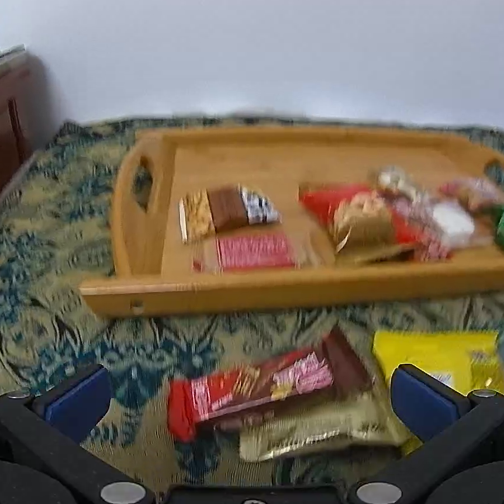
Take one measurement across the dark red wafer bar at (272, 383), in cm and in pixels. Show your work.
Actual size ≈ 9.3 cm
Edge pixels: (168, 418), (357, 356)
Apparent size = sqrt((357 - 168)^2 + (418 - 356)^2) = 199 px
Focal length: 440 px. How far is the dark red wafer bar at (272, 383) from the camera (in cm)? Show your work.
Distance = focal length * actual size / apparent size = 440 * 9.3 / 199 = 20.6 cm
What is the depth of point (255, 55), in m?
0.577
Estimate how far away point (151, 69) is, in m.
0.572
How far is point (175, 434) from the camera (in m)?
0.188
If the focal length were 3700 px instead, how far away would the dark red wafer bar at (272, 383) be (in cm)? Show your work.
Distance = focal length * actual size / apparent size = 3700 * 9.3 / 199 = 172.9 cm
